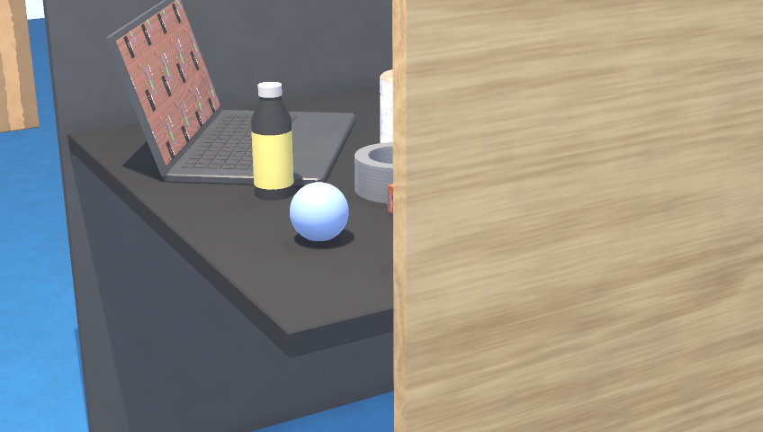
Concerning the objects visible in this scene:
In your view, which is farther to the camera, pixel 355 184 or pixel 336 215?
pixel 355 184

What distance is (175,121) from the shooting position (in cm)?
168.6

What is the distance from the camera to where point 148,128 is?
62.47 inches

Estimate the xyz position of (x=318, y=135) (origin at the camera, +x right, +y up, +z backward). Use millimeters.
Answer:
(-94, 119, -1766)

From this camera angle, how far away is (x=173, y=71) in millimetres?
1728

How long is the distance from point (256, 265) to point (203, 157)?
0.369 metres

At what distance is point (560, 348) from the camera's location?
1.026m

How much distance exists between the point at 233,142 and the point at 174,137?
0.100m

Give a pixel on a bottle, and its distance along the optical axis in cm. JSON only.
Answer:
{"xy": [272, 145], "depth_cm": 151.4}

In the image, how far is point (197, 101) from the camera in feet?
5.885

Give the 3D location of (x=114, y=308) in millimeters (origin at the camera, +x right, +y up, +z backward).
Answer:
(-437, -151, -1960)

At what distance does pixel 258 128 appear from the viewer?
1.510 m

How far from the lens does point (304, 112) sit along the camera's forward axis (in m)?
1.884

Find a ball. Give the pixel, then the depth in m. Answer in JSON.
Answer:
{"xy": [318, 211], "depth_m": 1.366}

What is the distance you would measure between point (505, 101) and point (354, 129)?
0.932 m

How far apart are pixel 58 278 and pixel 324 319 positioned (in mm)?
1761

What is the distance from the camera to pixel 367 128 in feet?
6.038

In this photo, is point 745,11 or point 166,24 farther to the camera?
point 166,24

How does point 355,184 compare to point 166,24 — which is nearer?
point 355,184
